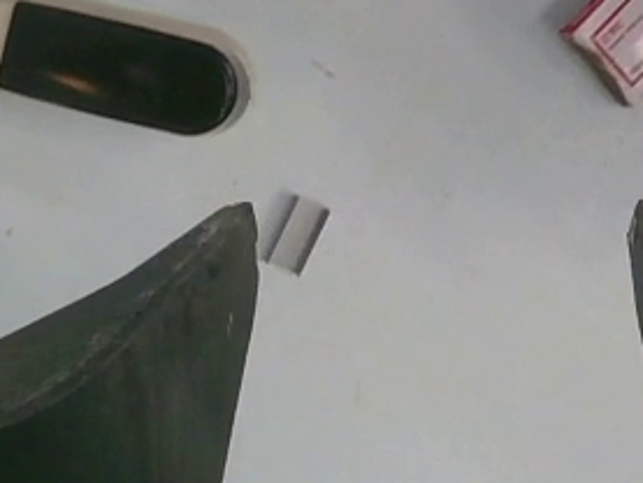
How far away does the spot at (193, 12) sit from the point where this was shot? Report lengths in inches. The depth is 12.0 in.
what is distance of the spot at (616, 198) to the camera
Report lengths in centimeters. Maybe 34.3 cm.
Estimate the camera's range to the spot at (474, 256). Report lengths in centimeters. It's about 33.9 cm away.
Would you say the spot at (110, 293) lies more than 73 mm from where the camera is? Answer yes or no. yes
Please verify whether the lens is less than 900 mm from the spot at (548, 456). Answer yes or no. yes
